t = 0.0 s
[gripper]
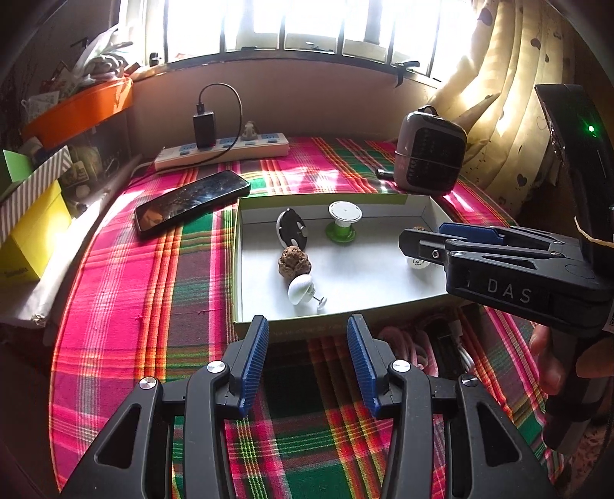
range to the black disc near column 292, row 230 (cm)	22.6
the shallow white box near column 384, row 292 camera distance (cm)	20.9
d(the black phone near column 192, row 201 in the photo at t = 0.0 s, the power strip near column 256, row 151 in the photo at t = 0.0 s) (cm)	17.7
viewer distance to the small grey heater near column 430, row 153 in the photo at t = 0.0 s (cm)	29.6
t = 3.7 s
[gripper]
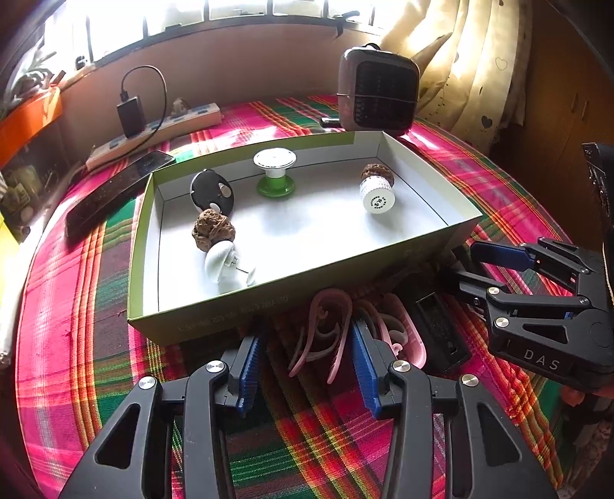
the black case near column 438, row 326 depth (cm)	11.0
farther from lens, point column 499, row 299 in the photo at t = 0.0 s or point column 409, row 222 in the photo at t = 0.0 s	point column 409, row 222 in the photo at t = 0.0 s
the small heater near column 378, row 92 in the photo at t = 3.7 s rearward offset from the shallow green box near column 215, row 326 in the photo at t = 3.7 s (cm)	12.8
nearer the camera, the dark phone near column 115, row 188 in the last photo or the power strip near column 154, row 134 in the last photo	dark phone
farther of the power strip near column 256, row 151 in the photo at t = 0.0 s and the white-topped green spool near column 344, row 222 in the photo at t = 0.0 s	power strip
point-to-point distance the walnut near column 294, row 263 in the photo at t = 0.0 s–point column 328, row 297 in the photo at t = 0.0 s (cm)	4.2
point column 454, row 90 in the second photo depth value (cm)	49.3
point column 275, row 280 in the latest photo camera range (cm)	10.3
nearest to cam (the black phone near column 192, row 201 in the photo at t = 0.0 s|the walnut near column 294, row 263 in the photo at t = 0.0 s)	walnut
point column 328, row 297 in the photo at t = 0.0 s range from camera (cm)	20.2
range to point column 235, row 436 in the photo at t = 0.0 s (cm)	11.9
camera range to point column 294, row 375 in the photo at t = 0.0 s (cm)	15.5
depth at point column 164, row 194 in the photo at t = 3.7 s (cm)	18.6
